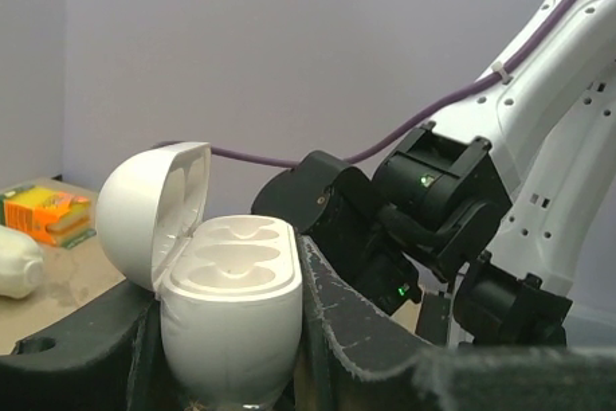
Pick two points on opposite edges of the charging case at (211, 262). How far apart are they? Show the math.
True size: about 5.3 cm
Opposite edges: (148, 151), (282, 388)
Apparent size = sqrt((282 - 148)^2 + (388 - 151)^2) = 272 px
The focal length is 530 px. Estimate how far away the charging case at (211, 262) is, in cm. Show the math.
Distance = focal length * true size / apparent size = 530 * 5.3 / 272 = 10.3 cm
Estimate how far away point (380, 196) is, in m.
0.313
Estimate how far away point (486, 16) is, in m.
0.683
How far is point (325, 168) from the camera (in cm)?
29.9
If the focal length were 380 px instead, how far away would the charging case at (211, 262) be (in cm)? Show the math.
Distance = focal length * true size / apparent size = 380 * 5.3 / 272 = 7.4 cm
